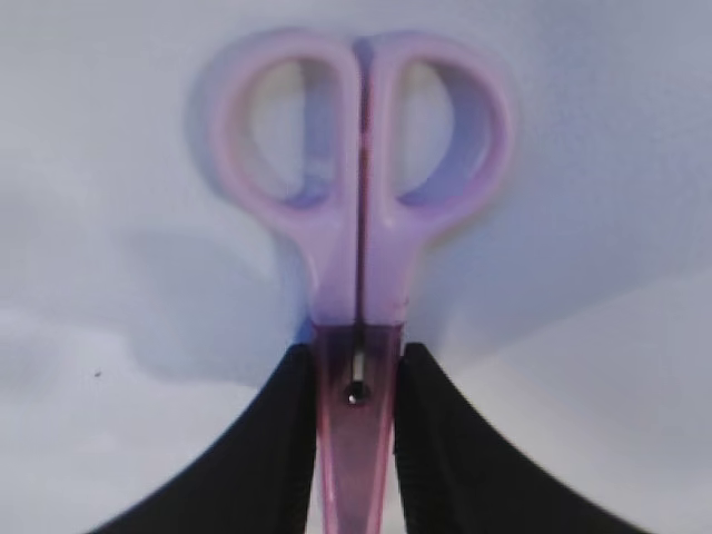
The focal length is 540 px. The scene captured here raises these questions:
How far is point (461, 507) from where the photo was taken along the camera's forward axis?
0.208ft

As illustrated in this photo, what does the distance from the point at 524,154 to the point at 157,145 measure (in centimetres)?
6.8

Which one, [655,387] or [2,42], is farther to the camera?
[655,387]

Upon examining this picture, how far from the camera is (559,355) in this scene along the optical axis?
12.7cm

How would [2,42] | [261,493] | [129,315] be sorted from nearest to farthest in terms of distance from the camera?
[261,493], [2,42], [129,315]

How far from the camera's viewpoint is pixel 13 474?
0.437ft

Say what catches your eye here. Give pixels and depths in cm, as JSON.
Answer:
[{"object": "scissors", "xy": [358, 223], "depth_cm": 10.2}, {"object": "white worktop", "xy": [112, 134], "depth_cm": 9.7}]

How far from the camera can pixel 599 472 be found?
0.147 meters

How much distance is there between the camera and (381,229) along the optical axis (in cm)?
10.1

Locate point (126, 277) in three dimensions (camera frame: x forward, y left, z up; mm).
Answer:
(110, 47, -6)

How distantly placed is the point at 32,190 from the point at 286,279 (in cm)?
4.9

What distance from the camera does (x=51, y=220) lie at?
104mm

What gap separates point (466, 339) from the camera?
12.3 cm

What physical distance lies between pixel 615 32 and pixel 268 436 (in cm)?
8.8

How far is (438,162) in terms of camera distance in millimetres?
101

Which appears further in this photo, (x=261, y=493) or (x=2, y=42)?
(x=2, y=42)

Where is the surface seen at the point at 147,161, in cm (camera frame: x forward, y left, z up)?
(10.0, 3.8, 1.5)
